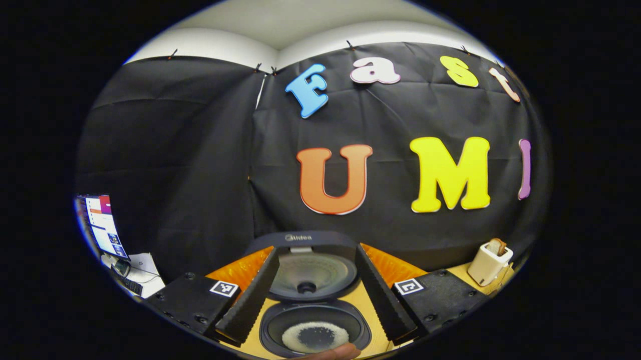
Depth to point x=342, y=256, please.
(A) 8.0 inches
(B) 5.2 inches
(A) 8.0 inches
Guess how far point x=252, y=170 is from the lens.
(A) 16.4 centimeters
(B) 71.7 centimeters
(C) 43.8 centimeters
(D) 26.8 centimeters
(B) 71.7 centimeters
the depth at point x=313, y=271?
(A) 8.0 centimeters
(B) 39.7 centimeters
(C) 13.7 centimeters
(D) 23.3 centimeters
(D) 23.3 centimeters
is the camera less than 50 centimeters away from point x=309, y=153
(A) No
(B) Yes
(A) No
